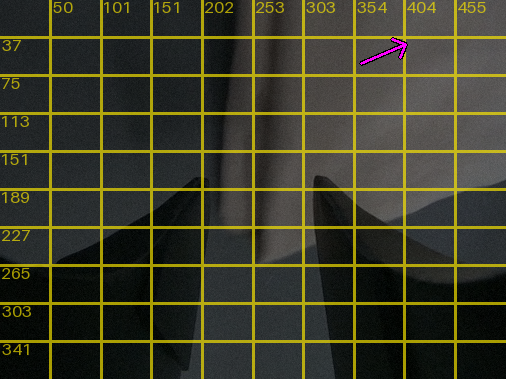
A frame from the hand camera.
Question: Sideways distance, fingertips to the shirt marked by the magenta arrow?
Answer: Right by 6.3 cm.

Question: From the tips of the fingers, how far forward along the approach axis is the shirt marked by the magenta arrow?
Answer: Approx. 6.2 cm.

